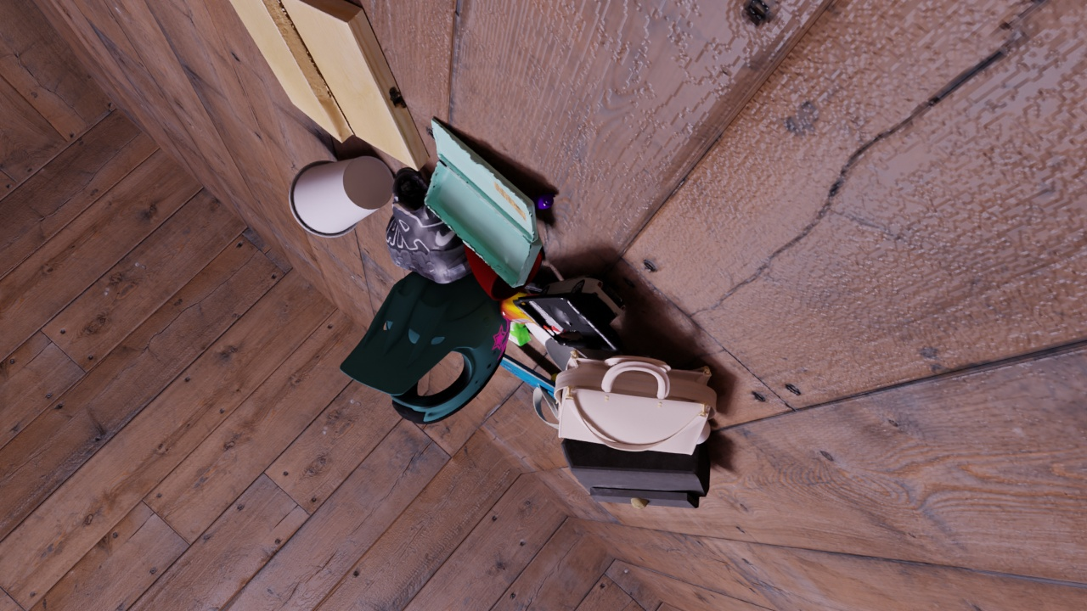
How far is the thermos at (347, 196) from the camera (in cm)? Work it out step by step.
Opposite edges: (289, 196), (392, 196)
True size across the view ≈ 16.8 cm
Size in the image = 392 - 289 = 103 px
Focal length ≈ 780 px
Depth = focal length · true size / size in the image = 780 · 16.8 / 103 = 127.2 cm
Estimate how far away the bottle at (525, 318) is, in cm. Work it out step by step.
Opposite edges: (501, 312), (564, 330)
True size across the view ≈ 9.3 cm
Size in the image = √((564 - 501)² + (330 - 312)²) = 66 px
Depth = focal length · true size / size in the image = 780 · 9.3 / 66 = 109.9 cm
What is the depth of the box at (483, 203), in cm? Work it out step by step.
Opposite edges: (433, 119), (522, 286)
True size across the view ≈ 22.4 cm
Size in the image = √((522 - 433)² + (286 - 119)²) = 189 px
Depth = focal length · true size / size in the image = 780 · 22.4 / 189 = 92.4 cm
